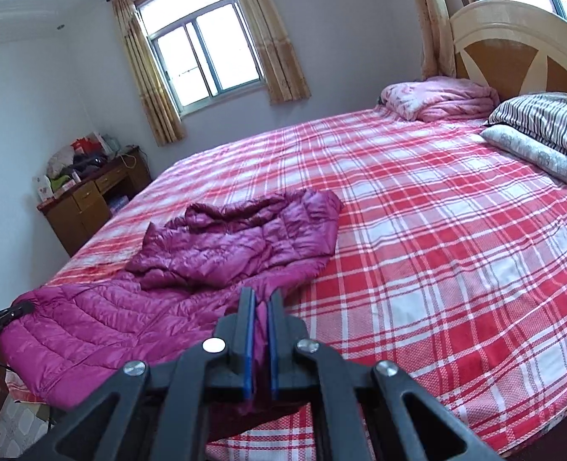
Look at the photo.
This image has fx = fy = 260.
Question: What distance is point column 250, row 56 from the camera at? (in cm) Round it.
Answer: Point column 250, row 56 has a depth from the camera of 199 cm.

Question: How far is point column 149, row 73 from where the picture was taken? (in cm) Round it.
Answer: The camera is separated from point column 149, row 73 by 190 cm.

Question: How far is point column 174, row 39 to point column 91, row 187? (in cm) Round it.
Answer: The vector from point column 174, row 39 to point column 91, row 187 has a length of 165 cm.

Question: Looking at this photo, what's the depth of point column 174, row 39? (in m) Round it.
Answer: Point column 174, row 39 has a depth from the camera of 1.87 m.

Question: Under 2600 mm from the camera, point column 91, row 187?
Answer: Yes.

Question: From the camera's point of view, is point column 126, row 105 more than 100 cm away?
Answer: Yes.

